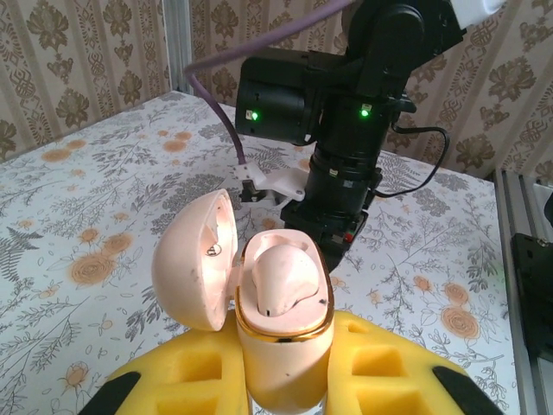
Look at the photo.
Reading across the image the way English is read, which one comes earlier, the cream-white seated earbud @ (285,272) or the lid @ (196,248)?

the lid

Which is horizontally closer to the image's left edge, the cream-white seated earbud @ (285,272) or the lid?

the lid

